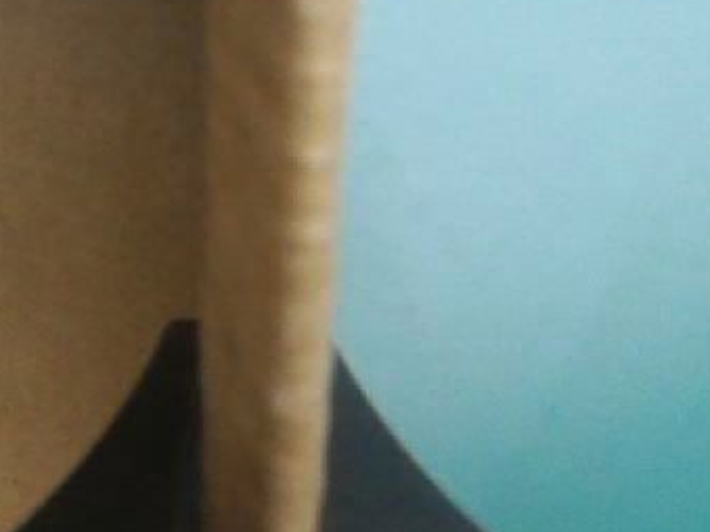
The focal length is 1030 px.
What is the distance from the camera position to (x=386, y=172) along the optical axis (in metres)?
0.243

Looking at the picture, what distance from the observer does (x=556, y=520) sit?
0.898 ft

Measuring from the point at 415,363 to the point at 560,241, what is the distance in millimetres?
45

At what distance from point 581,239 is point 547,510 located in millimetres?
68

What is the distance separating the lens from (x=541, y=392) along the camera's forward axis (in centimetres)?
26.3

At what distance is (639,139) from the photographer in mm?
246

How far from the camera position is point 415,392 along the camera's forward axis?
0.850 feet

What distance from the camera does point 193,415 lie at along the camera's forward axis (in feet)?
0.316

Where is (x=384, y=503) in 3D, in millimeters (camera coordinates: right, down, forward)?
(2, 18, 85)

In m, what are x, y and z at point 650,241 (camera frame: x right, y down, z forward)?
(0.069, -0.006, 0.255)

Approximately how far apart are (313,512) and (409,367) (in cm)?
17.8

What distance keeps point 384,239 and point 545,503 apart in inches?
3.07

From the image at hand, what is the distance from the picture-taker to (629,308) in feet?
0.851

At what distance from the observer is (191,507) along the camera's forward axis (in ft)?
0.272

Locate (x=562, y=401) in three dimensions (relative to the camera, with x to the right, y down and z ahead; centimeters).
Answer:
(4.9, 3.2, 26.4)

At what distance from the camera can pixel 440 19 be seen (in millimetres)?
231

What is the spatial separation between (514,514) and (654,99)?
0.106 metres
